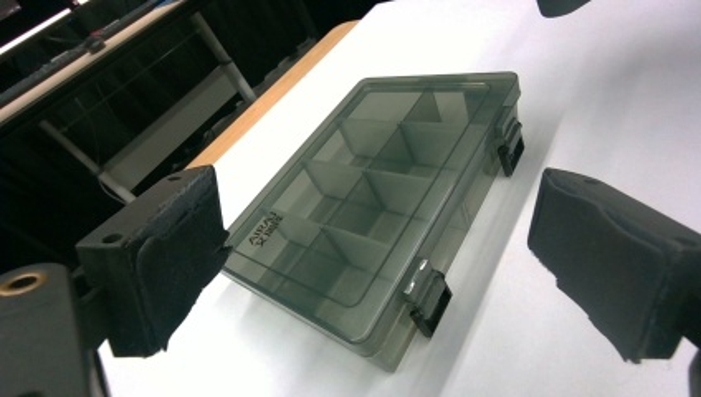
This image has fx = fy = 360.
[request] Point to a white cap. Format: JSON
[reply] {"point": null}
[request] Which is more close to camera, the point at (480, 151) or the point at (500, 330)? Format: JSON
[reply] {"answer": "point at (500, 330)"}
